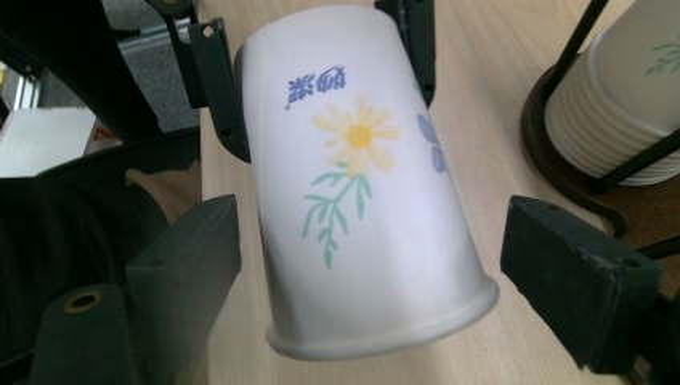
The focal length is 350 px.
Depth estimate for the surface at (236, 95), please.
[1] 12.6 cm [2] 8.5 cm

2

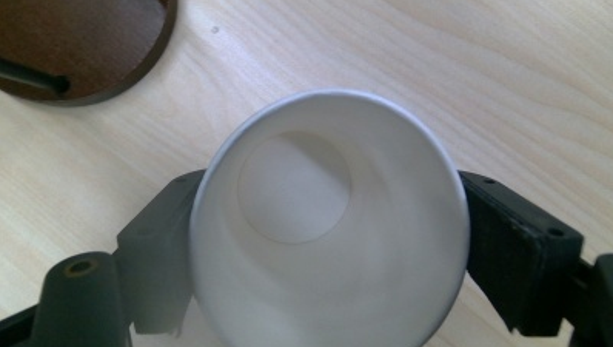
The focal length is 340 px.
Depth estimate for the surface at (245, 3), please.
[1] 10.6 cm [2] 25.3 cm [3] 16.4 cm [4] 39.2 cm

3

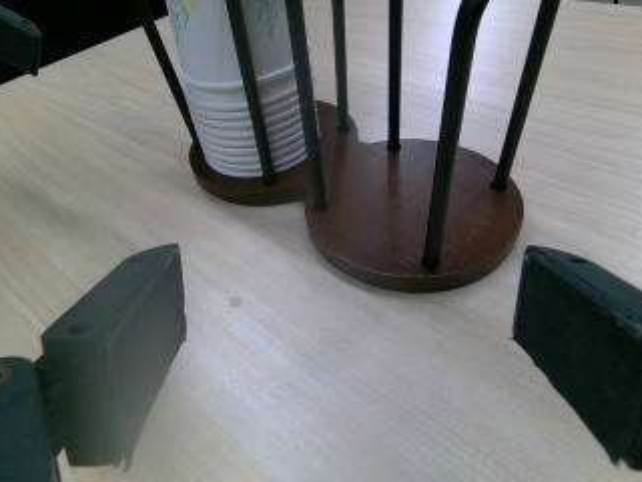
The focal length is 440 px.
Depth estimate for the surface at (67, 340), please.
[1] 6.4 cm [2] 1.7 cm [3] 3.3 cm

1

